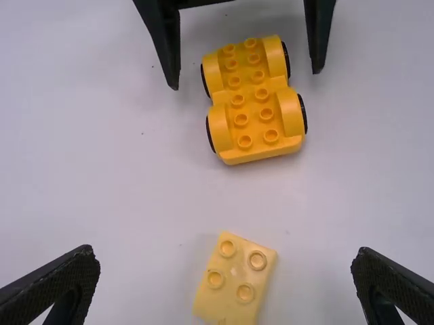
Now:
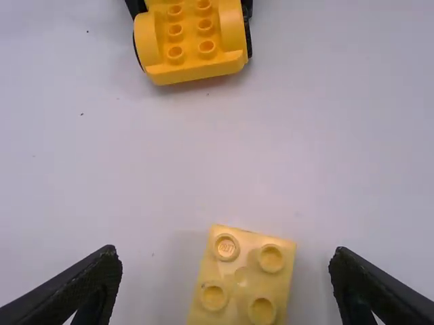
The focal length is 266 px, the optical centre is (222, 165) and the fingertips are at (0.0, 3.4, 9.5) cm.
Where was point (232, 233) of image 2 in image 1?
[233, 239]
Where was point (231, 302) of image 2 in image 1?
[225, 284]
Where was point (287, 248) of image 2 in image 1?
[269, 254]
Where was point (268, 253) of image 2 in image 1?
[255, 256]
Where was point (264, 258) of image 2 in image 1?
[251, 259]
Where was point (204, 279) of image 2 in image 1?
[210, 266]
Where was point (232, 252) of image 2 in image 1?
[231, 252]
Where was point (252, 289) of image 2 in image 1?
[241, 277]
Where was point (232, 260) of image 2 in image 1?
[230, 257]
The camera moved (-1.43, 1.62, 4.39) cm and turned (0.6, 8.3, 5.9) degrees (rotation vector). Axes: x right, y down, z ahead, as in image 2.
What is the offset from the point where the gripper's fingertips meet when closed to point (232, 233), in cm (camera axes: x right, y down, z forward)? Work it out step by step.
In image 1: (233, 239)
Lens distortion: small
With the camera's turn undone = (233, 239) rotated by (-0.6, -8.3, -5.9) degrees = (202, 243)
Disparity in x = 202 − 232 = -30 px
Pixels from centre = 202 − 222 = -20 px
Depth = (focal length × move right − pixels from centre × move ahead) ÷ disparity = (266 × (-1.43) − (-20) × 4.39) ÷ (-30) = (-380.38 − (-87.8)) ÷ (-30) = -292.58 ÷ (-30) = 9.8 cm
Right of the camera = (x − centre x) × depth ÷ focal length = (232 − 222) × 9.8 ÷ 266 = 0.4 cm
Down from the camera = (y − centre y) × depth ÷ focal length = (233 − 165) × 9.8 ÷ 266 = 2.5 cm
From the fingertips = (right, down, depth) − fingertips = (0.4, 2.5, 9.8) − (0.0, 3.4, 9.5) = (0.4, -0.9, 0.3) cm
Would the fingertips close on that exact spot? maybe
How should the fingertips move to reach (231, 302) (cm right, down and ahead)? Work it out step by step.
In image 1: (225, 284)
Lens distortion: small
With the camera's turn undone = (225, 284) rotated by (-0.6, -8.3, -5.9) degrees = (199, 289)
Disparity in x = 199 − 231 = -32 px
Pixels from centre = 199 − 222 = -23 px
Depth = (focal length × move right − pixels from centre × move ahead) ÷ disparity = (266 × (-1.43) − (-23) × 4.39) ÷ (-32) = (-380.38 − (-100.97)) ÷ (-32) = -279.41 ÷ (-32) = 8.7 cm
Right of the camera = (x − centre x) × depth ÷ focal length = (231 − 222) × 8.7 ÷ 266 = 0.3 cm
Down from the camera = (y − centre y) × depth ÷ focal length = (302 − 165) × 8.7 ÷ 266 = 4.5 cm
From the fingertips = (right, down, depth) − fingertips = (0.3, 4.5, 8.7) − (0.0, 3.4, 9.5) = (0.3, 1.1, -0.8) cm
Would the fingertips close on that exact spot? yes
